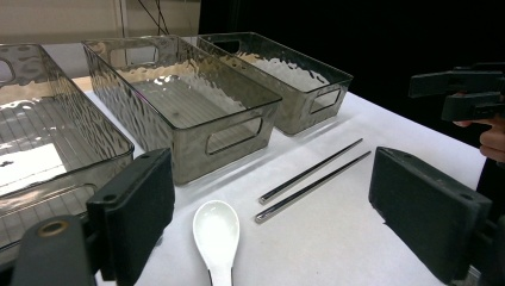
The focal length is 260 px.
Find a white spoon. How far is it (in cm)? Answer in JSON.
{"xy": [216, 225], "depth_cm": 24.5}
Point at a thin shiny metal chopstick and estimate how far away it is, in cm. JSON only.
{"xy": [275, 209], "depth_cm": 27.9}
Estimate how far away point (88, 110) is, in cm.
25.6
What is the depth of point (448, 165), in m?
0.419
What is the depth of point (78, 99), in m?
0.271
